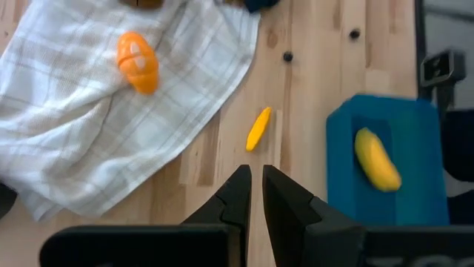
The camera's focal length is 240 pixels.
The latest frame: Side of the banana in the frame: right.
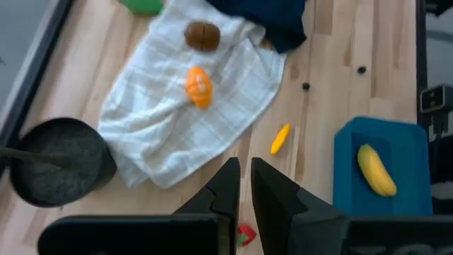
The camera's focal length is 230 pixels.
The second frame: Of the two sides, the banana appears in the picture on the right.
